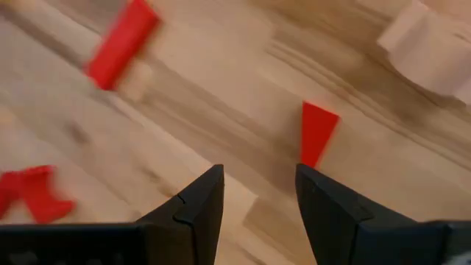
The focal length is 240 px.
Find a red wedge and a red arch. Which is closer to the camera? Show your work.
Red wedge: at (316, 132), depth ≈ 18.0 cm
Red arch: at (33, 195), depth ≈ 26.7 cm
Compare the depths: 18.0 < 26.7
Answer: red wedge
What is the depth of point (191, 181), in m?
0.226
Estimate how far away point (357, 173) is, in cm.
18.0
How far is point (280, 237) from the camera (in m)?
0.204
